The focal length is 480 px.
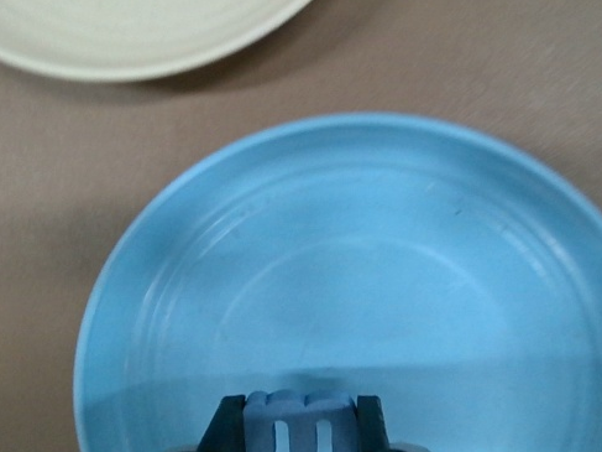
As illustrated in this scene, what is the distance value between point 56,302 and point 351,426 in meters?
0.127

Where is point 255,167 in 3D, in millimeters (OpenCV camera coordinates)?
(-15, -19, 157)

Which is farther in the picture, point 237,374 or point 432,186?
point 237,374

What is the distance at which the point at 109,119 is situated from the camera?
0.600ft

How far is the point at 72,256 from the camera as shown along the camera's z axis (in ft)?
0.626

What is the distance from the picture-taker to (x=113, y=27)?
17.0cm

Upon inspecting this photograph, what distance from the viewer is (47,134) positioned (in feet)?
0.614

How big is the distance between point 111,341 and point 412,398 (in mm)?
109

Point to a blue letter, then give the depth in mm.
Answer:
(298,436), 144 mm

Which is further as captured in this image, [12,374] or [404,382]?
[12,374]

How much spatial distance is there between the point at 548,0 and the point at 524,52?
0.018 meters

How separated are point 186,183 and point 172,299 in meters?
0.046

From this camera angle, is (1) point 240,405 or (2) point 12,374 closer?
(1) point 240,405

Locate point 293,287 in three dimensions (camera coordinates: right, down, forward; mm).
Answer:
(-3, 23, 174)

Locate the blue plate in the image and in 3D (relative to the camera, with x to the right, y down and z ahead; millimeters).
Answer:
(453, 247), at (53, 7, 163)

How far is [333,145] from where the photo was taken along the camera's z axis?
0.502ft

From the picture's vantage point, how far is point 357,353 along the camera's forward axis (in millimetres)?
173

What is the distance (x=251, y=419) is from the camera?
146mm

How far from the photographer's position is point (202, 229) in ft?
0.551
